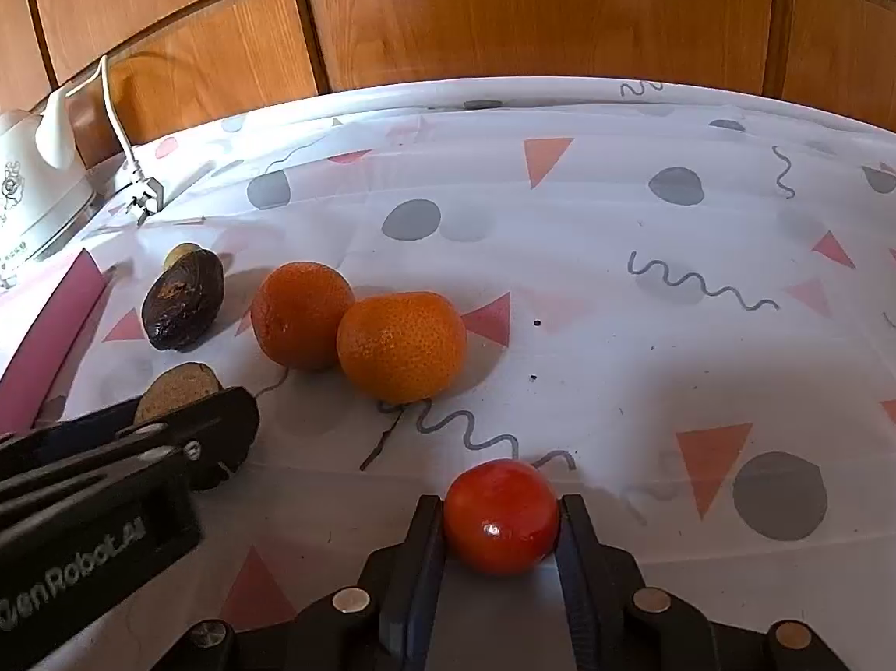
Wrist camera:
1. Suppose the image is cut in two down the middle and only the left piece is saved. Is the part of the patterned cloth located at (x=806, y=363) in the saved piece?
no
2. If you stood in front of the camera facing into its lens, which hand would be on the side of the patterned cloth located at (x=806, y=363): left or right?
left
